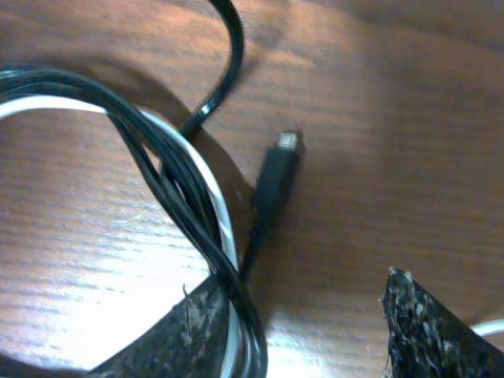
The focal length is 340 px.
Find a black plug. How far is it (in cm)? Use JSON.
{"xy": [268, 197], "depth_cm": 12.0}
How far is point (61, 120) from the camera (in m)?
0.120
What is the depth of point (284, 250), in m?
0.120
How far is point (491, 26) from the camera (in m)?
0.126
